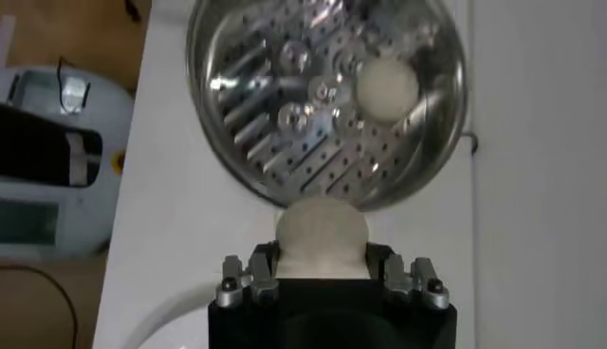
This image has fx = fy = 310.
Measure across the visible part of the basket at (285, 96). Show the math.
Real span ≈ 28.2 cm
Edges: (194, 105), (466, 105)
Apparent span = 466 - 194 = 272 px
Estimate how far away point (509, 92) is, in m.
0.523
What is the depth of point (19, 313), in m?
1.025
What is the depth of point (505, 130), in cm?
52.6
